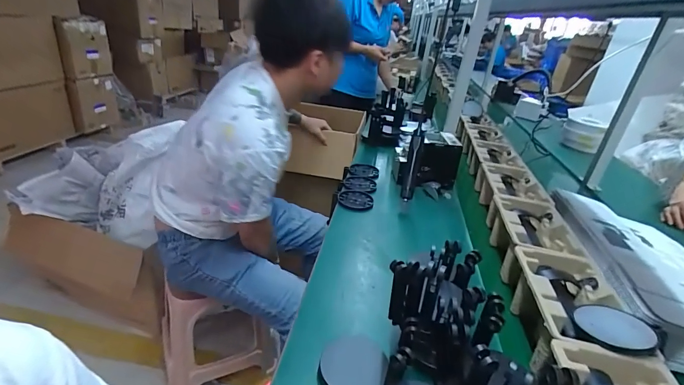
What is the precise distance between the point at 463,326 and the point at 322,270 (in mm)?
350

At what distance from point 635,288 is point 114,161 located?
165.2 centimetres

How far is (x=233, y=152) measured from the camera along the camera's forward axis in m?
0.739

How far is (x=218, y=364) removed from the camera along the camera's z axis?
1.125 metres

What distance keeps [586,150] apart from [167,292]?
2043mm

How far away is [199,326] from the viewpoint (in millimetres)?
1412

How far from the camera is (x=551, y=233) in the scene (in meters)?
0.777

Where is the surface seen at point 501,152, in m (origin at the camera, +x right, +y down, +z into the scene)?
(0.571, -0.144, 1.247)

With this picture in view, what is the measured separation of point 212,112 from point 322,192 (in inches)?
27.65

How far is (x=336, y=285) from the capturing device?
2.240 feet

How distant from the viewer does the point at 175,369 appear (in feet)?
3.702

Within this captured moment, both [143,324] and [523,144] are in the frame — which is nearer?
[143,324]

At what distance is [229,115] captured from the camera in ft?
2.440

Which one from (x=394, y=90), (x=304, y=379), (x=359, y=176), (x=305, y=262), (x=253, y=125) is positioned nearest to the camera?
(x=304, y=379)

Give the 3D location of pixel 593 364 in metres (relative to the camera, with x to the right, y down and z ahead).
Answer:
(0.348, 0.238, 0.482)

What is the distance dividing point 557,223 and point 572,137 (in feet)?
4.317

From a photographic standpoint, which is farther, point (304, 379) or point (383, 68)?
point (383, 68)

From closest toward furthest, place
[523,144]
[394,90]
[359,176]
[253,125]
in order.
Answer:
1. [253,125]
2. [359,176]
3. [394,90]
4. [523,144]

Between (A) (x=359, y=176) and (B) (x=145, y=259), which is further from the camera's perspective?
(B) (x=145, y=259)

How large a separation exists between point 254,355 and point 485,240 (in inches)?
33.62

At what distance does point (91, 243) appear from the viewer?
1.256 meters

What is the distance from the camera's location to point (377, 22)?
1959 millimetres

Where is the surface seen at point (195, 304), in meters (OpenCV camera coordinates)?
(-0.425, 0.325, 1.013)
